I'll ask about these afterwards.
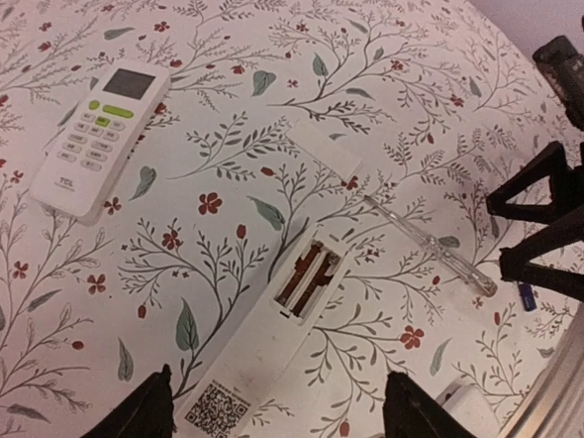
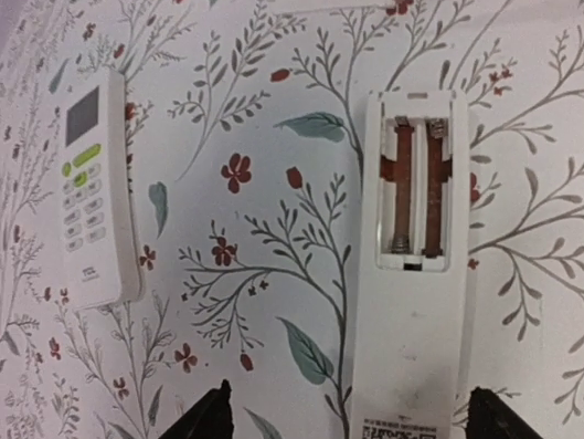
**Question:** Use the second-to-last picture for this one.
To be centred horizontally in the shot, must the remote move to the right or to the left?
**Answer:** right

